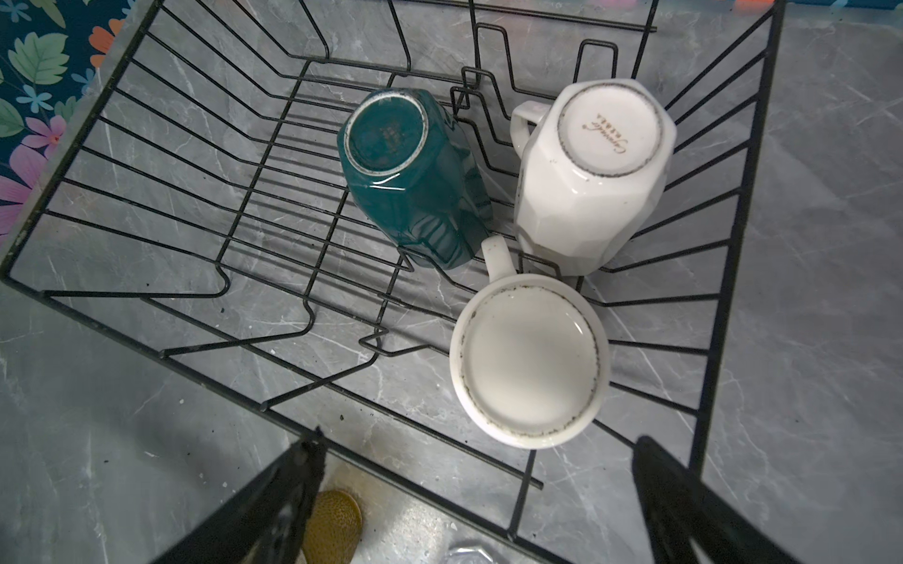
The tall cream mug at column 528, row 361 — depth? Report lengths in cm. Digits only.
16.0

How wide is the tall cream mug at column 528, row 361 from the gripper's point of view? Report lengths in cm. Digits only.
7.9

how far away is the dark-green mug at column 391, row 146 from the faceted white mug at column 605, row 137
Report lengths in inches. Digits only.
4.1

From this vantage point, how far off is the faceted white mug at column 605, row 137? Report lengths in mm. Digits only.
145

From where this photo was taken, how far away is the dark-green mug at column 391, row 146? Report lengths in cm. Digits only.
16.1

